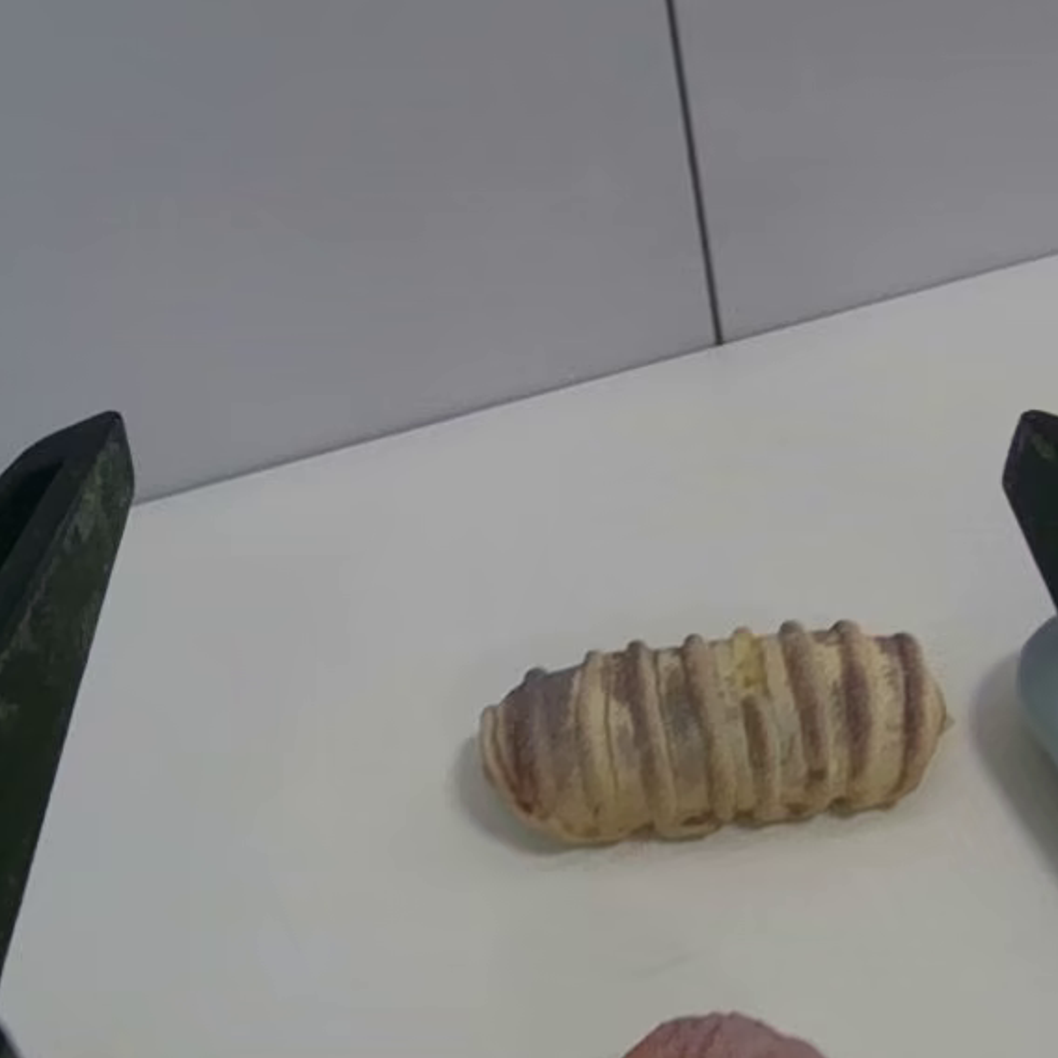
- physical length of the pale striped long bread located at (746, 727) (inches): 5.8
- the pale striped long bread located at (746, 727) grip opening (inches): 2.3
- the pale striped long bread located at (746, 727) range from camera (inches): 14.9
